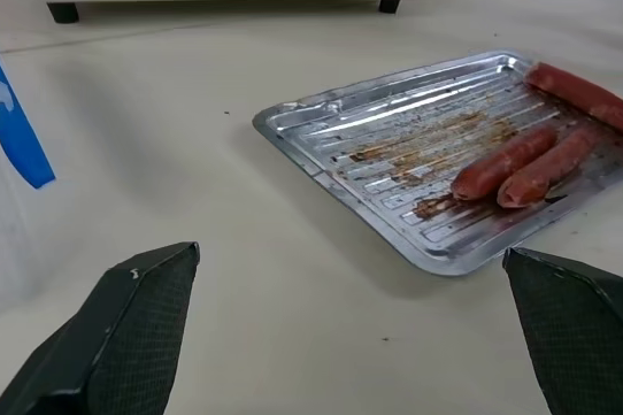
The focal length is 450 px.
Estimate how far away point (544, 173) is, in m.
0.21
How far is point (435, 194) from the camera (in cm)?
21.1
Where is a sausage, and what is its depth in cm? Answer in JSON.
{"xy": [582, 93], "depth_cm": 29.0}
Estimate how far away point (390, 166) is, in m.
0.22
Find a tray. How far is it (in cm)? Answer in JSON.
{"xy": [385, 141], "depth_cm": 24.0}
